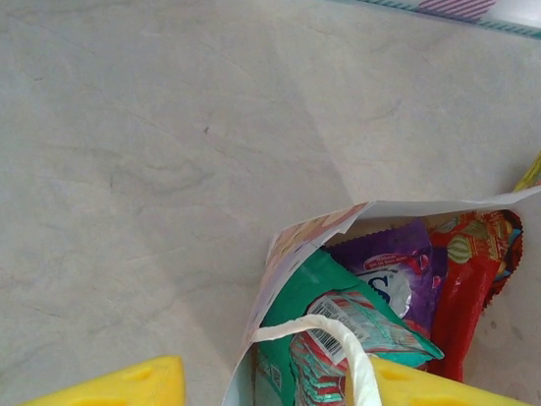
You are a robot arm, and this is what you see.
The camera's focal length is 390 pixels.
If this picture were rotated 90 degrees counterclockwise, which of the purple packet located at <391, 259> or the teal packet located at <275, 377> would be further left?
the purple packet
Approaching the purple packet located at <391, 259> to sweep it apart from the teal packet located at <275, 377>: come at it from the left or right, in camera terms?
left
If you cropped inward from the left edge of this photo, which would be cut off first, the teal packet located at <275, 377> or the purple packet located at <391, 259>?
the teal packet
